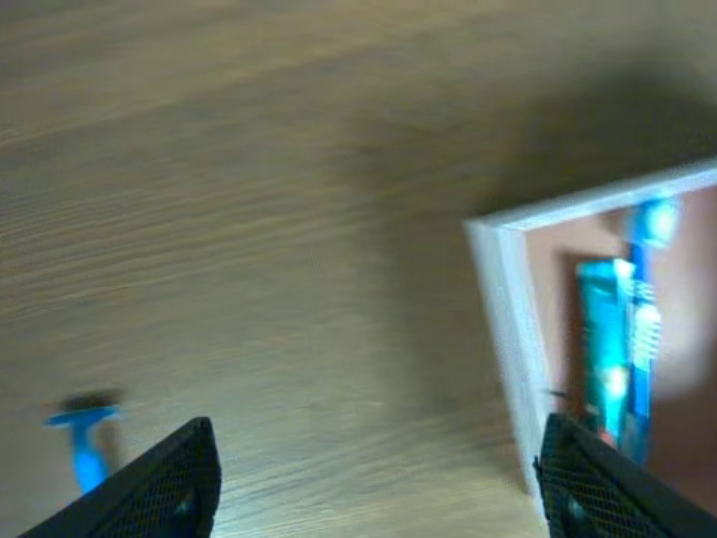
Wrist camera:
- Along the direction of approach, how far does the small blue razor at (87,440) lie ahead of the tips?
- ~16.1 cm
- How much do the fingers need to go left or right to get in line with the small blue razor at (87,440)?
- 19.3 cm left
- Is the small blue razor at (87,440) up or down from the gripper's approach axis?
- down
